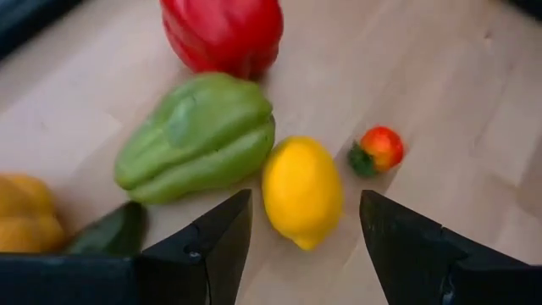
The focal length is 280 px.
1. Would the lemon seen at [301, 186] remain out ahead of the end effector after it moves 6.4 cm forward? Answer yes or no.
No
